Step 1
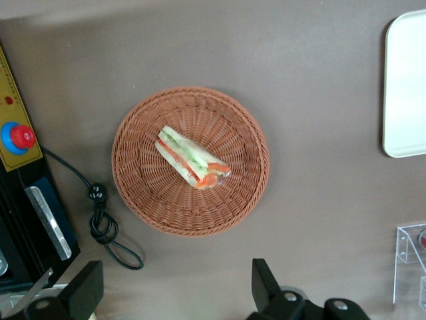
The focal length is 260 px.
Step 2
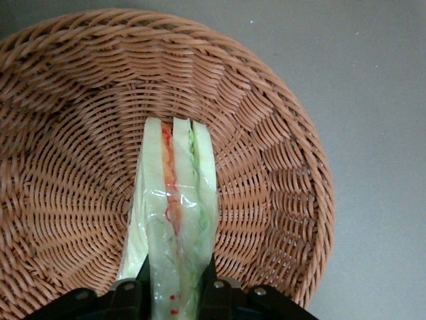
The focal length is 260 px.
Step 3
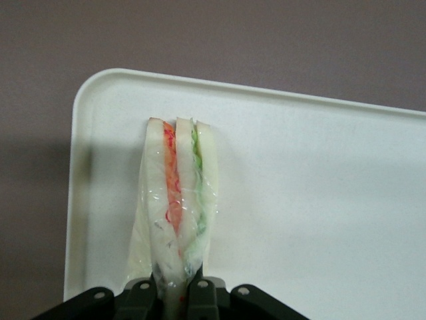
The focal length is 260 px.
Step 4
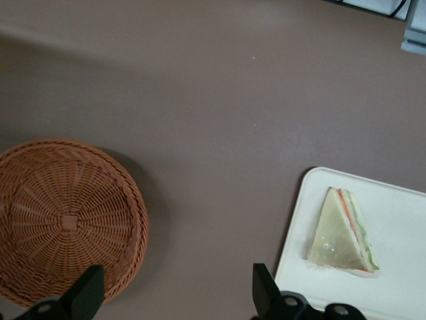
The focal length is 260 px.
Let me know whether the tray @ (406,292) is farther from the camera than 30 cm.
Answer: yep
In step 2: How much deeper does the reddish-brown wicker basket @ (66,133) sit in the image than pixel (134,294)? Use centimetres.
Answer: Compared with pixel (134,294), the reddish-brown wicker basket @ (66,133) is farther from the lens by 9.9 cm.
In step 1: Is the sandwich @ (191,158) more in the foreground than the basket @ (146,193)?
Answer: yep
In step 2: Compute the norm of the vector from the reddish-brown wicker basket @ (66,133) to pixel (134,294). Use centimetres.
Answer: The segment joining the reddish-brown wicker basket @ (66,133) and pixel (134,294) has a length of 15.3 cm.
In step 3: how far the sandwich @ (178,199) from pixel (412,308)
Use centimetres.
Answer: The vector from the sandwich @ (178,199) to pixel (412,308) has a length of 28.4 cm.
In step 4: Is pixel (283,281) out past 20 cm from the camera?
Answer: yep
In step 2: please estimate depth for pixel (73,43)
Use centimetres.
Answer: Along the camera's viewing axis, pixel (73,43) is 16.3 cm out.
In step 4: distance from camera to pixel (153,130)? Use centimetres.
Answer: Pixel (153,130) is at a depth of 46.4 cm.
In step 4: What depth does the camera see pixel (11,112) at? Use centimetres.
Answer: The camera sees pixel (11,112) at a depth of 45.2 cm.
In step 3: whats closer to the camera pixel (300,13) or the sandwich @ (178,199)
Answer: For pixel (300,13) versus the sandwich @ (178,199), closer to the camera is the sandwich @ (178,199).
